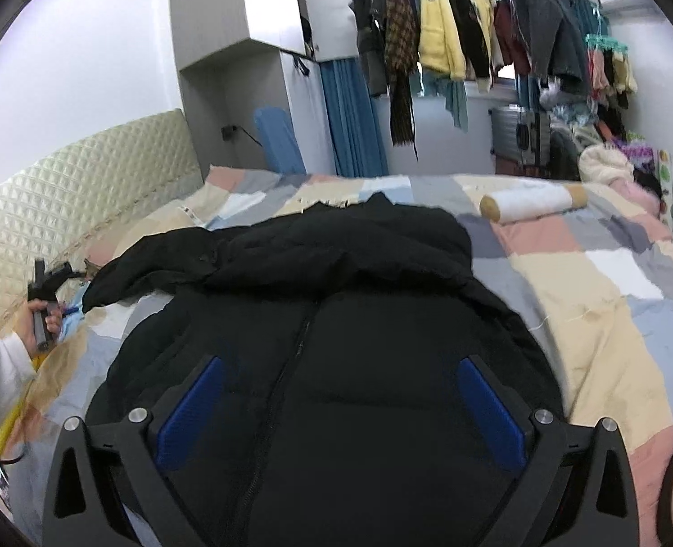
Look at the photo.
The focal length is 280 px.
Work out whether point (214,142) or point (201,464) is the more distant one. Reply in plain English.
I think point (214,142).
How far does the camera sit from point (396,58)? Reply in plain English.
It's about 37.1 inches away.
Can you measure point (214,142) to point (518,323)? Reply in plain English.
It's about 66.4 inches.
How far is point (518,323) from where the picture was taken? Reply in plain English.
Its depth is about 10.1 inches.
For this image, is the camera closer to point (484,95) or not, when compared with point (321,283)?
no
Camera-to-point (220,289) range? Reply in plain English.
Roughly 16.9 inches.
